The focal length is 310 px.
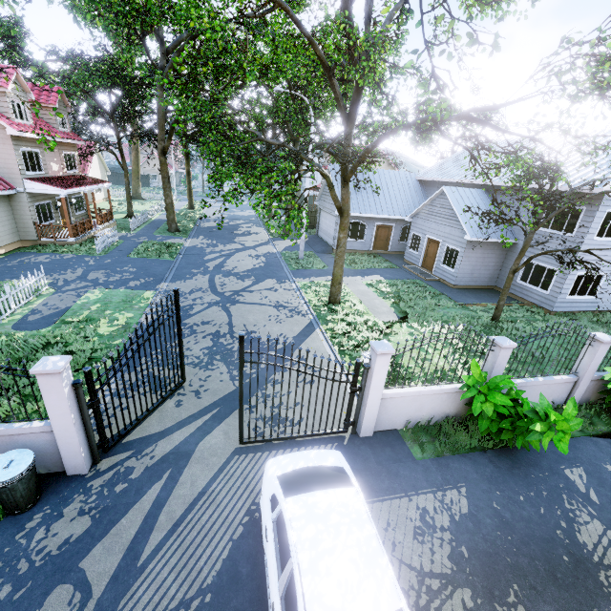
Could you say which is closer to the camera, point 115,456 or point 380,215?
point 115,456

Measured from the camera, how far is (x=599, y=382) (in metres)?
9.13

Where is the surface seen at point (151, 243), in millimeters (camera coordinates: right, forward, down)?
(-10882, 21562, -4346)

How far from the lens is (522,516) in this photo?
6.11 meters

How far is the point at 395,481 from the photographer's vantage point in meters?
6.57

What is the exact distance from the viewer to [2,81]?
15922mm

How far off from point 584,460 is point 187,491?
30.7 feet

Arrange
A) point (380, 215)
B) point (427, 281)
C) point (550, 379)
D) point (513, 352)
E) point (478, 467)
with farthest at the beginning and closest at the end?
point (380, 215) > point (427, 281) > point (513, 352) > point (550, 379) > point (478, 467)

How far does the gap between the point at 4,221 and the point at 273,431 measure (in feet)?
67.3

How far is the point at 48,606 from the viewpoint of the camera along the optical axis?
429 centimetres

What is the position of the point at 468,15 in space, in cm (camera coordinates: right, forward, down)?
(445, 835, -792)

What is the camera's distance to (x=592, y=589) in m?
5.08

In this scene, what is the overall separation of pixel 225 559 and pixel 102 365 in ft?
22.5

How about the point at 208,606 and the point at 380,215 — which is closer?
the point at 208,606

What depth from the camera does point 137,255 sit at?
761 inches

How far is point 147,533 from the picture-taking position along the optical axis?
17.2 feet

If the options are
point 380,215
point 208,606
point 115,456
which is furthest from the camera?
point 380,215

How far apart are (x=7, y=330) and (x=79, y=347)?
2.83 metres

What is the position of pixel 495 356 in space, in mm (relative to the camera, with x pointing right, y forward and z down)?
(4734, 7594, 1270)

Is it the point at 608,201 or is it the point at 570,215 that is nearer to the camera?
the point at 608,201

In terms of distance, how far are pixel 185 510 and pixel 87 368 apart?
318 centimetres

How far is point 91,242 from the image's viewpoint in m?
20.8

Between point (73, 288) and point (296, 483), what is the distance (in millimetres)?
14066
